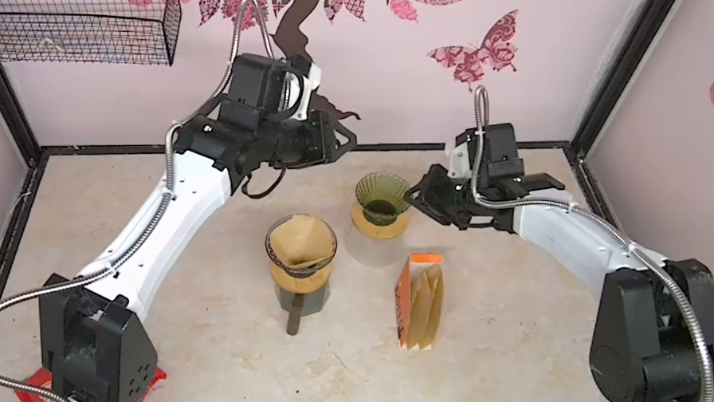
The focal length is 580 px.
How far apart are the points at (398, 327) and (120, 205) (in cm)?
57.8
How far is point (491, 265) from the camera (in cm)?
104.9
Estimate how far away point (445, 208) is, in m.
0.86
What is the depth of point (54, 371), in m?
0.55
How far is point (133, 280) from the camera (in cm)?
51.8
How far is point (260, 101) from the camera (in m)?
0.66
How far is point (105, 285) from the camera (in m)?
0.51
